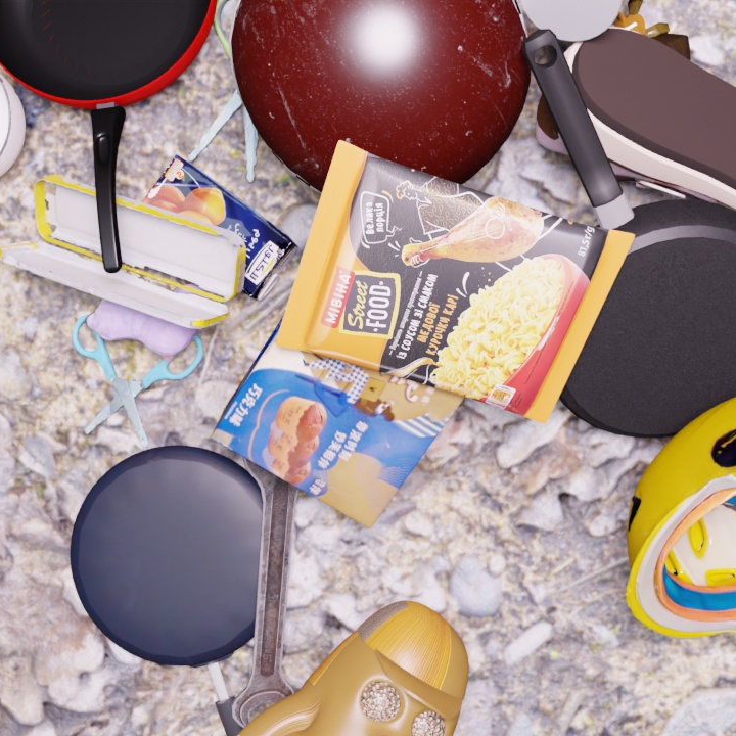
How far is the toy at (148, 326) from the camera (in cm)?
82.3
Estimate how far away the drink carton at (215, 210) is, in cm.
81.9
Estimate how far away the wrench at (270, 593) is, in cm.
81.7
